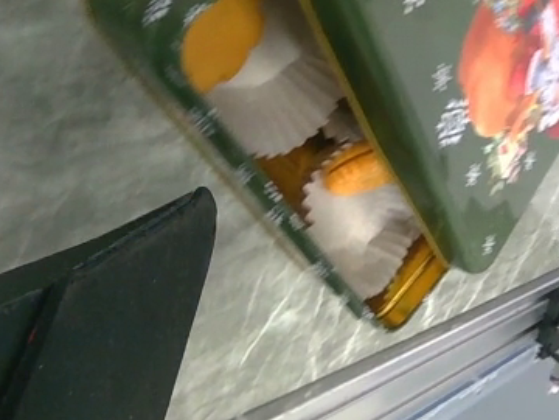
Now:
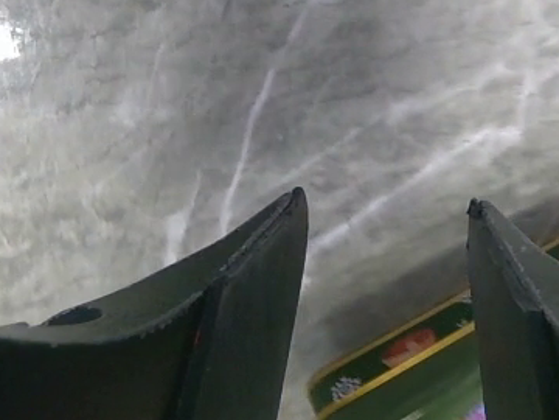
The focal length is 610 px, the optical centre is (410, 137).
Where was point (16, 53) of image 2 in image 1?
out of view
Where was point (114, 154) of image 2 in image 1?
out of view
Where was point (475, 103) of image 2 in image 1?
out of view
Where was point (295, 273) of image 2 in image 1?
on the gripper
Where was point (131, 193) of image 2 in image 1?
out of view
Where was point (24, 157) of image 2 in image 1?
out of view
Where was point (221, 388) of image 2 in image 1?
on the gripper
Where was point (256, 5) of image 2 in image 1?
out of view
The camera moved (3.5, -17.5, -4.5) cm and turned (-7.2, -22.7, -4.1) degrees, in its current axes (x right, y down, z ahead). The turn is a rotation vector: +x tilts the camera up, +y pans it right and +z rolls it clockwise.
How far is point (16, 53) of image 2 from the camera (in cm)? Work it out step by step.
Match in image 1: out of view, so can't triangulate
Depth ≈ 13.5 cm
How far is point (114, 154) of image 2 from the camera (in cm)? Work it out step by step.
Match in image 1: out of view, so can't triangulate
Depth ≈ 15.6 cm
